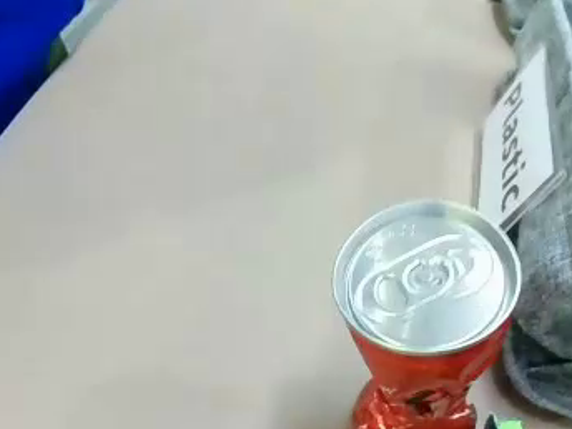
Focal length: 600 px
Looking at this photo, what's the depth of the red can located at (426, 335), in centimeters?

15.2

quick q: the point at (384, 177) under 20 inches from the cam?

yes

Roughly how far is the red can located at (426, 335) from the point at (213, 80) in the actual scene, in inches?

11.7

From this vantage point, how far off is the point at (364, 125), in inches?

15.4

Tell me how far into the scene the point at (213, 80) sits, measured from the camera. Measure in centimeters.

40.9

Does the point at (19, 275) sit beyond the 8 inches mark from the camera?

yes

